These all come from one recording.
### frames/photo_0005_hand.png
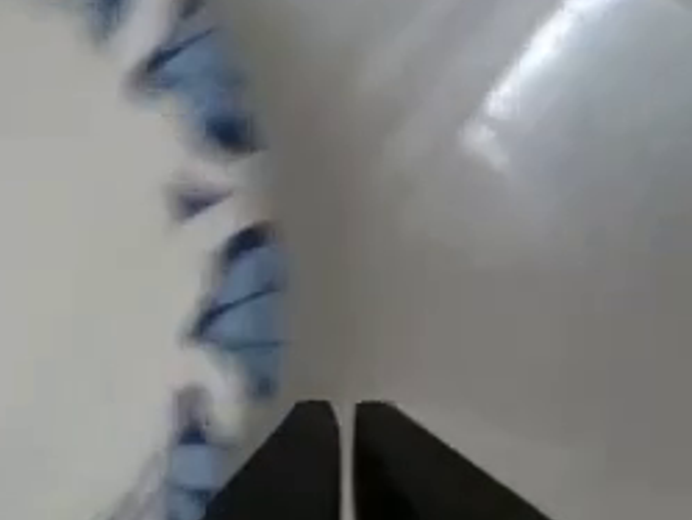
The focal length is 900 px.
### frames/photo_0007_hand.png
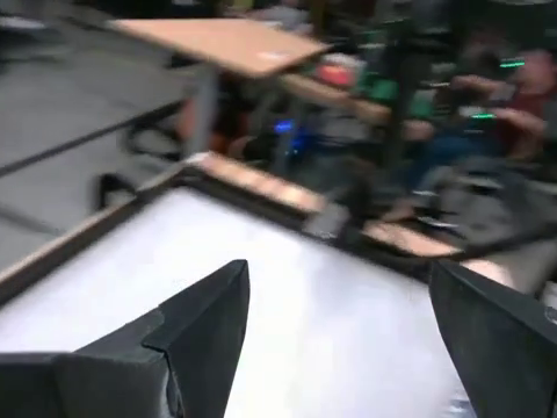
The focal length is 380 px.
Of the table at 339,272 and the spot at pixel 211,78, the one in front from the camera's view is the table at 339,272.
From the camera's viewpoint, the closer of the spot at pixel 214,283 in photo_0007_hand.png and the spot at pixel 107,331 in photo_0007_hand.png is the spot at pixel 214,283 in photo_0007_hand.png.
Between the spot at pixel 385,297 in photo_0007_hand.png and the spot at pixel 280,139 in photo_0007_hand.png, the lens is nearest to the spot at pixel 385,297 in photo_0007_hand.png.
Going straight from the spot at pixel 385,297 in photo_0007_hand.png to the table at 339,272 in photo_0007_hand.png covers 9 cm.
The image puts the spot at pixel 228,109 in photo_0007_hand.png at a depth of 200 cm.
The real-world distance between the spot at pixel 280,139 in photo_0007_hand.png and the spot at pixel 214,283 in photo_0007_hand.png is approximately 212 cm.
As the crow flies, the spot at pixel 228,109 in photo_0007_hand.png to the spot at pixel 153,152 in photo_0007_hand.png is 45 cm.
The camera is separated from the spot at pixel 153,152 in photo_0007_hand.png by 203 cm.
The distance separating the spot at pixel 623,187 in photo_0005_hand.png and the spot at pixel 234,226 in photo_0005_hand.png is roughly 6 cm.
